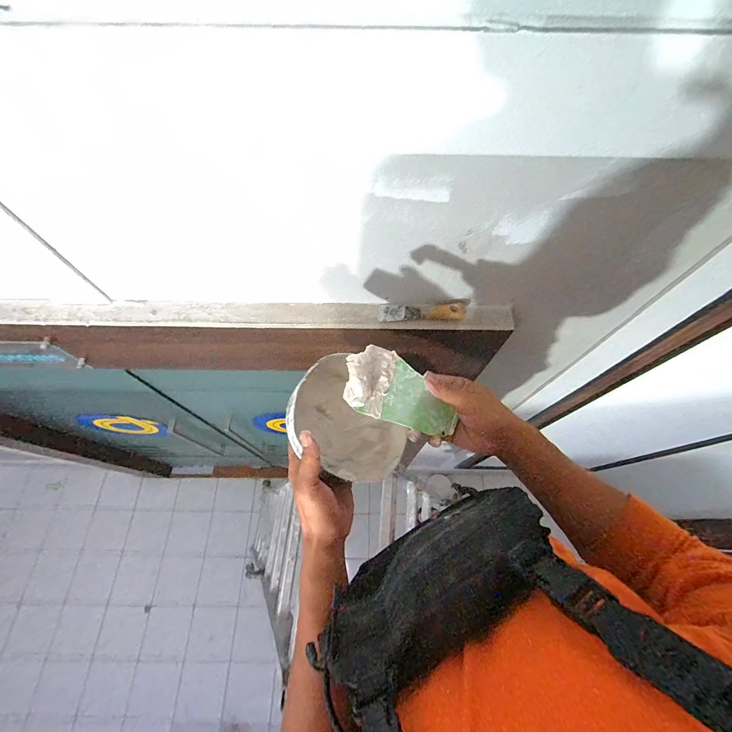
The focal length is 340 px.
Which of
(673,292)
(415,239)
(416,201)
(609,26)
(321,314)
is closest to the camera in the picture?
(609,26)

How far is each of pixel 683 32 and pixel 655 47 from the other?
17 mm

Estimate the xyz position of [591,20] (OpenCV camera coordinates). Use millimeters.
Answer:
(181, -277, 270)

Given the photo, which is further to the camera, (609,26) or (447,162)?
(447,162)

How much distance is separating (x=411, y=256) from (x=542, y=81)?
248mm

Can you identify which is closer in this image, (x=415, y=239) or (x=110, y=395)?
(x=415, y=239)

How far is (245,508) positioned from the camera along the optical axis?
241.2 cm

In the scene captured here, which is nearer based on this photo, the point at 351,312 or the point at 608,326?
the point at 351,312

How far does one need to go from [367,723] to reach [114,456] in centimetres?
254.6

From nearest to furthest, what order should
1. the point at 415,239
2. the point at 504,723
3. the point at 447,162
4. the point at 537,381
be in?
the point at 504,723 → the point at 447,162 → the point at 415,239 → the point at 537,381

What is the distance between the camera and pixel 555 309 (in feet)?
2.44

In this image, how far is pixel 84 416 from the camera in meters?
1.45

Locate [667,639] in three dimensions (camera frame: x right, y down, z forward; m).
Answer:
(0.180, 0.163, 0.200)

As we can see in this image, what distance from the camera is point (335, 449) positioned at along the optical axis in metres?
0.46

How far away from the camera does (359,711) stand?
23.4 cm

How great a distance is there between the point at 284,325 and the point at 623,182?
22.15 inches

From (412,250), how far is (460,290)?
0.429ft

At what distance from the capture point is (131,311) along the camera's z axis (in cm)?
62.0

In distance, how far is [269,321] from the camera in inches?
24.20

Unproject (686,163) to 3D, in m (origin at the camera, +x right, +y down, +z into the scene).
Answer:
(0.383, -0.242, 0.402)

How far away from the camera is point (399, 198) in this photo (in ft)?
1.42

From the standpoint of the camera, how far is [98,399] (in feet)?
4.68

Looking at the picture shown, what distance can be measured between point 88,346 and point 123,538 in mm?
2108
